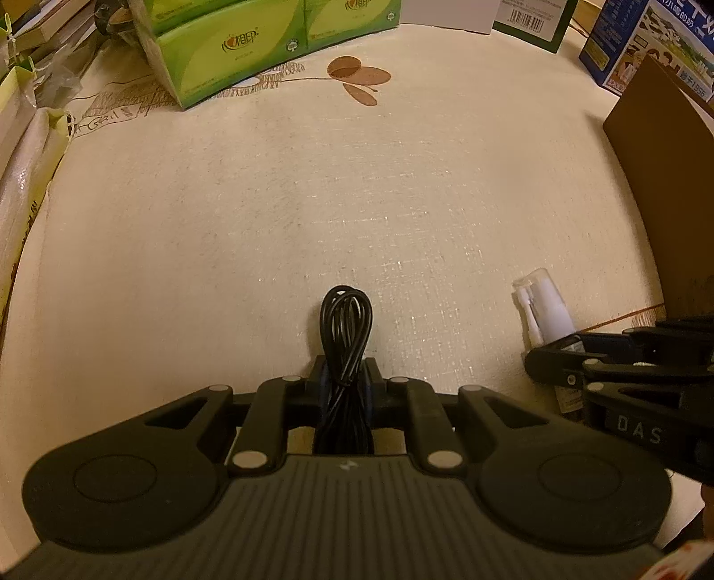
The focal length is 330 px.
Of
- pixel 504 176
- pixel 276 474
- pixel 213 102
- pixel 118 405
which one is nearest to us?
pixel 276 474

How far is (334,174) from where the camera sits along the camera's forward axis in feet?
0.695

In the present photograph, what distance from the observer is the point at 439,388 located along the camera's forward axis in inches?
6.34

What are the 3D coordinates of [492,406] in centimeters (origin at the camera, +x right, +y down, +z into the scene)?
(4.2, 3.5, 8.4)

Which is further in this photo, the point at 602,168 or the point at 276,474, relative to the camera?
the point at 602,168

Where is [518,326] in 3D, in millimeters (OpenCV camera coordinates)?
(100, 25, 175)

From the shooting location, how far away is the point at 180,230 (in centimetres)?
19.3

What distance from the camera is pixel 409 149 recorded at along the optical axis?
0.224 m

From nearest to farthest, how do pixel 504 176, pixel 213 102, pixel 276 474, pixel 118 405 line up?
pixel 276 474
pixel 118 405
pixel 504 176
pixel 213 102

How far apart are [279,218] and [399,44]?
25.6 cm

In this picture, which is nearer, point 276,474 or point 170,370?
point 276,474

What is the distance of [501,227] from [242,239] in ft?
0.541

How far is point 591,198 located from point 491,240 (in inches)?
4.92

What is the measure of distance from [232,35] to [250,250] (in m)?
0.190

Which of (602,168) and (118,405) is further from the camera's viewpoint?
(602,168)

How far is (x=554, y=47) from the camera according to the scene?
0.324 m

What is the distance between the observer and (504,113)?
0.251 metres

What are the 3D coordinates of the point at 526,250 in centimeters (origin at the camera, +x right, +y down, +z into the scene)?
(11.7, -2.2, 19.5)

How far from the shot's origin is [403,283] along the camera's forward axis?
0.602ft

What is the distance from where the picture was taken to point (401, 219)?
0.200 m

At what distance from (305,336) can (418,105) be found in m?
0.208

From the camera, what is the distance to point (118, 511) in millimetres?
37

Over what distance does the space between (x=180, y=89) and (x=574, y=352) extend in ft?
1.084
